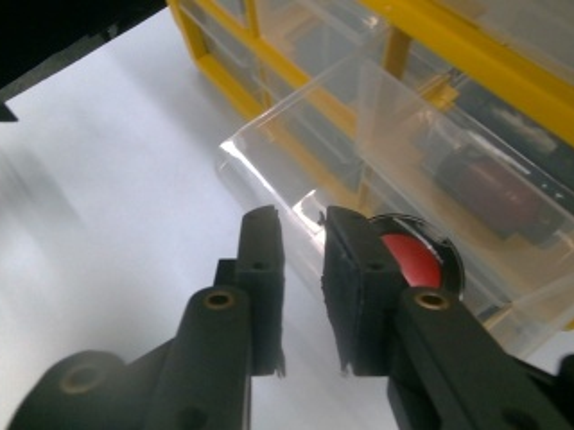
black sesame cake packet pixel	Not found.
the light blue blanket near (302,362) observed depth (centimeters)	Can't see any light blue blanket.
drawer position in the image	(409,154)
